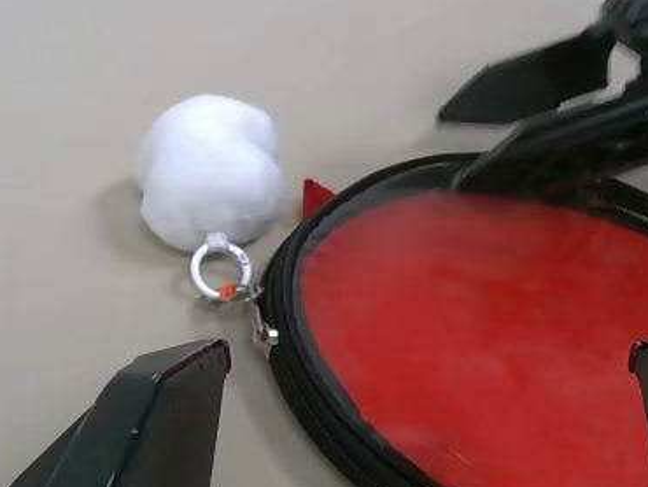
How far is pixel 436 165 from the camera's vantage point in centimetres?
28.3

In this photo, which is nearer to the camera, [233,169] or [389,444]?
[389,444]

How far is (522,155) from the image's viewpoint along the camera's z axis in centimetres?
25.8

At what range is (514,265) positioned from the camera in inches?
9.94

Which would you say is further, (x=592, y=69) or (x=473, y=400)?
(x=592, y=69)

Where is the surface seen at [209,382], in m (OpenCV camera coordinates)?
(-0.016, 0.019, 0.096)

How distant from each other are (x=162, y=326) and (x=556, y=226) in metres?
0.16

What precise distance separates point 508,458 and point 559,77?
17.6 centimetres

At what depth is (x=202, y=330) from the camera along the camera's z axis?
0.25 m

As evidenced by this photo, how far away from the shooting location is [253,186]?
25.9 cm

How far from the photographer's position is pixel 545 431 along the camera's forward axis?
7.52 inches

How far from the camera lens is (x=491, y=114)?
30.2 cm

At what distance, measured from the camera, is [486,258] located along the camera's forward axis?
25.3 centimetres

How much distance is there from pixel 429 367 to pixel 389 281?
40 millimetres

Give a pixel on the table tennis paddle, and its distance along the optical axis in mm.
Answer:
[517,356], 217 mm

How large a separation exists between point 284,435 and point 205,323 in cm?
6.0

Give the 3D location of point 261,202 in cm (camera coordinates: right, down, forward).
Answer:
(-2.3, -1.5, 26.2)
